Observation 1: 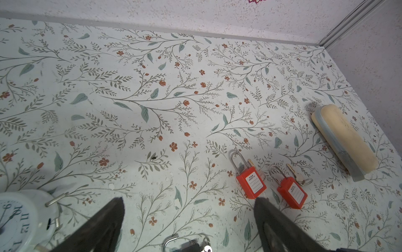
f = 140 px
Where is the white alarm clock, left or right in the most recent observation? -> Left.
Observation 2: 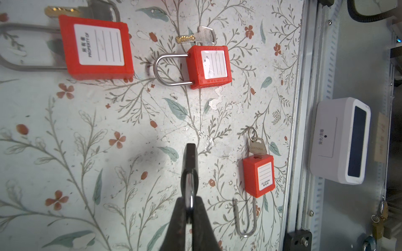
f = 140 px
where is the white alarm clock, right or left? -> Right.
